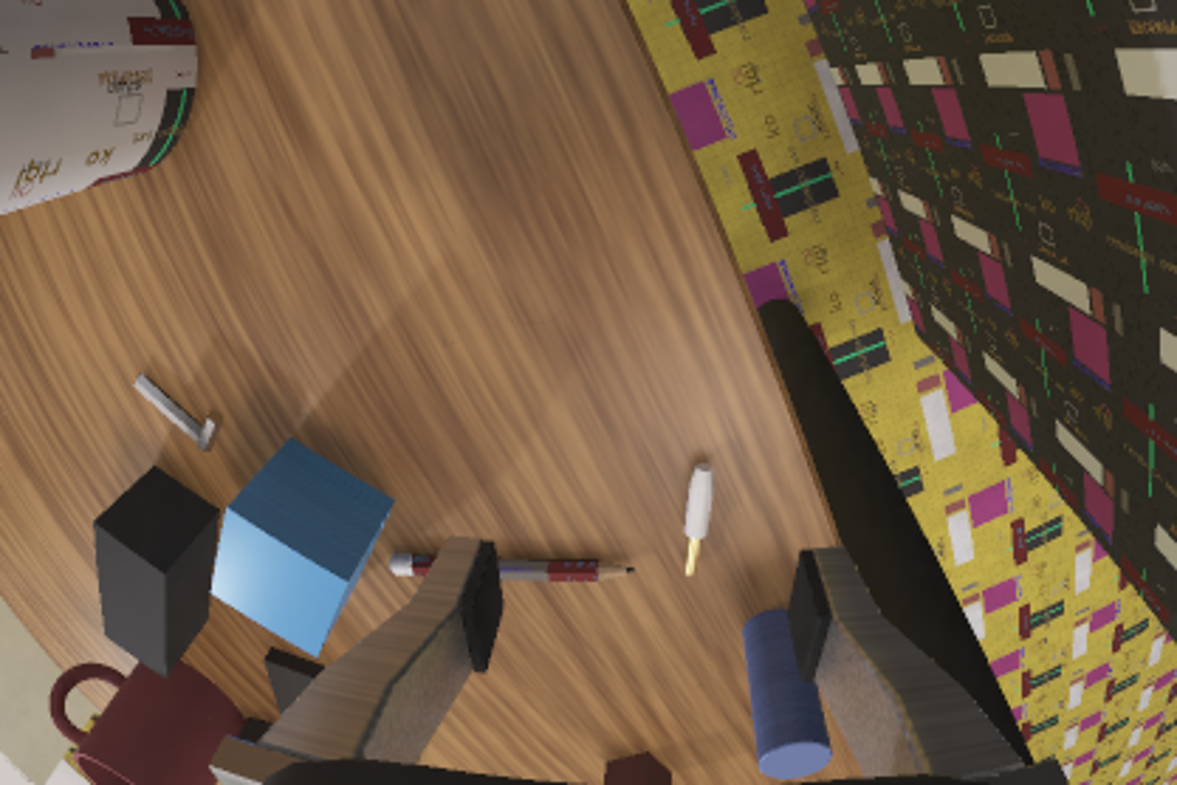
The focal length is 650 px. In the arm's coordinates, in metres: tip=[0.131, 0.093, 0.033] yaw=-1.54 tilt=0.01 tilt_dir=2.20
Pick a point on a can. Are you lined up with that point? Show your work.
Can: at (9, 111)
Spot straight below the gripper: (653, 374)
Error right in the image ≈ -0.139 m
Error up in the image ≈ 0.088 m
Image right, in the arm's axes = (cos(yaw), sin(yaw)) = (cos(-1.54), sin(-1.54)) = (0.031, -1.000)
Image up, in the arm's axes = (-sin(yaw), cos(yaw)) = (1.000, 0.031)
Move = error right × image right + error up × image up = -0.139 × (0.031, -1.000) + 0.088 × (1.000, 0.031) = (0.084, 0.142) m
Goal = tip + move = (0.131, 0.093) + (0.084, 0.142) = (0.215, 0.235) m
Distance to move = √(0.084² + 0.142²) = 0.165 m
Lined up (within 0.02 m)? 0.165 ≥ 0.02, so no
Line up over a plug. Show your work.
Plug: at (698, 512)
Spot straight below the gripper: (653, 374)
Error right in the image ≈ 0.016 m
Error up in the image ≈ -0.045 m
Image right, in the arm's axes = (cos(yaw), sin(yaw)) = (cos(-1.54), sin(-1.54)) = (0.031, -1.000)
Image up, in the arm's axes = (-sin(yaw), cos(yaw)) = (1.000, 0.031)
Move = error right × image right + error up × image up = 0.016 × (0.031, -1.000) + (-0.045) × (1.000, 0.031) = (-0.045, -0.017) m
Goal = tip + move = (0.131, 0.093) + (-0.045, -0.017) = (0.086, 0.076) m
Distance to move = √((-0.045)² + (-0.017)²) = 0.048 m
Lined up already (within 0.02 m)? 0.048 ≥ 0.02, so no
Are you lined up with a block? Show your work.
Block: at (297, 543)
Spot straight below the gripper: (653, 374)
Error right in the image ≈ -0.103 m
Error up in the image ≈ -0.043 m
Image right, in the arm's axes = (cos(yaw), sin(yaw)) = (cos(-1.54), sin(-1.54)) = (0.031, -1.000)
Image up, in the arm's axes = (-sin(yaw), cos(yaw)) = (1.000, 0.031)
Move = error right × image right + error up × image up = -0.103 × (0.031, -1.000) + (-0.043) × (1.000, 0.031) = (-0.046, 0.102) m
Goal = tip + move = (0.131, 0.093) + (-0.046, 0.102) = (0.085, 0.195) m
Distance to move = √((-0.046)² + 0.102²) = 0.112 m
Lined up (within 0.02 m)? 0.112 ≥ 0.02, so no
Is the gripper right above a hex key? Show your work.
Hex key: at (182, 413)
Spot straight below the gripper: (653, 374)
Error right in the image ≈ -0.172 m
Error up in the image ≈ -0.024 m
Image right, in the arm's axes = (cos(yaw), sin(yaw)) = (cos(-1.54), sin(-1.54)) = (0.031, -1.000)
Image up, in the arm's axes = (-sin(yaw), cos(yaw)) = (1.000, 0.031)
Move = error right × image right + error up × image up = -0.172 × (0.031, -1.000) + (-0.024) × (1.000, 0.031) = (-0.029, 0.171) m
Goal = tip + move = (0.131, 0.093) + (-0.029, 0.171) = (0.102, 0.264) m
Distance to move = √((-0.029)² + 0.171²) = 0.173 m
Lined up (within 0.02 m)? 0.173 ≥ 0.02, so no
